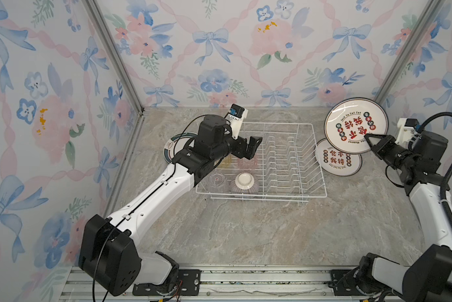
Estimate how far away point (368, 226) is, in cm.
87.2
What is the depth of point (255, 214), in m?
0.895
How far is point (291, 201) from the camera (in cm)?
92.7
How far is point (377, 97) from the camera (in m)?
1.191
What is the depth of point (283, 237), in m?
0.846
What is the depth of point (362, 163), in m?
1.014
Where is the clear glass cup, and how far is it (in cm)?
(216, 179), 86.1 cm
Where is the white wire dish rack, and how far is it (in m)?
(285, 164), 1.025 m
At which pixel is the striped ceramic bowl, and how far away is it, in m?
(244, 181), 0.893 m
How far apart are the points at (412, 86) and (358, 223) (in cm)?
59.6
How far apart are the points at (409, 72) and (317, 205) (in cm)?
67.2
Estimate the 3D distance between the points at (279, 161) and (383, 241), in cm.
45.3
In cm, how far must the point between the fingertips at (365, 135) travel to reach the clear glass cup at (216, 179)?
52.3
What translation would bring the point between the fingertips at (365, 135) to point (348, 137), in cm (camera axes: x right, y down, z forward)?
-4.5, 0.7, 2.9
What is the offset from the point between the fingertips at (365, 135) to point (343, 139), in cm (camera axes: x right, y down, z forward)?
-6.0, 1.4, 3.6
